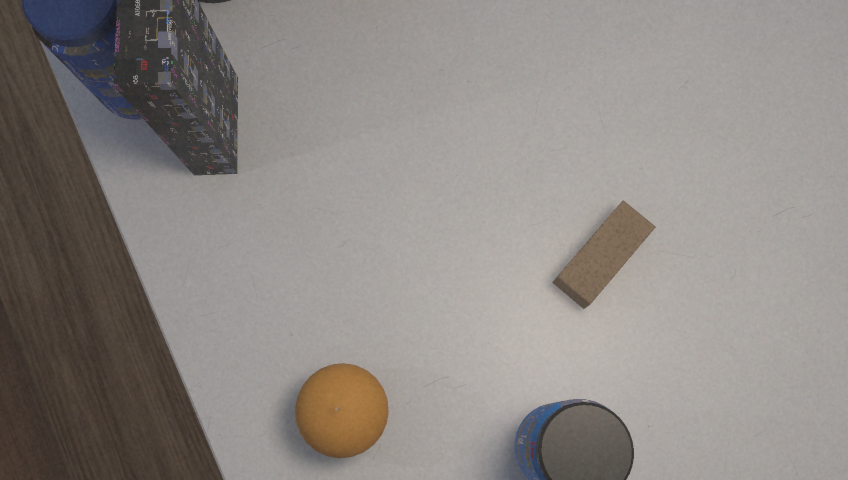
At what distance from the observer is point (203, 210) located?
703mm

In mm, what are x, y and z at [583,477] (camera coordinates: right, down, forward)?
(100, 149, 539)

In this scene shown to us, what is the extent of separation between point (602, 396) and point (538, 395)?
5.0cm

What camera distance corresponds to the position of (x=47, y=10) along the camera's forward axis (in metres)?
0.575

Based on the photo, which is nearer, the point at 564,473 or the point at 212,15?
the point at 564,473

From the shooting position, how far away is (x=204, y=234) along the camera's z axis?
698 millimetres

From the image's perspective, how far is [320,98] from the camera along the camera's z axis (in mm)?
724

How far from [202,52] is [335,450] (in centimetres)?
29.6

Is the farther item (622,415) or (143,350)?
(143,350)

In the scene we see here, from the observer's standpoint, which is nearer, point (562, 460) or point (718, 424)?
point (562, 460)

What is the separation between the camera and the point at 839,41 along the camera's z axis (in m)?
0.736

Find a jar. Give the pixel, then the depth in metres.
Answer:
[574, 443], 0.544 metres

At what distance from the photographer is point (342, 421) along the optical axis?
606mm

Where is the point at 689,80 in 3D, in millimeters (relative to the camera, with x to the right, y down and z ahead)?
(225, -135, 728)

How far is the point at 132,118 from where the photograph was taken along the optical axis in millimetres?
710

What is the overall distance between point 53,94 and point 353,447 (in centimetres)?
105.0

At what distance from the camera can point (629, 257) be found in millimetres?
667

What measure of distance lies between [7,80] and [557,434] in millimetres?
1227
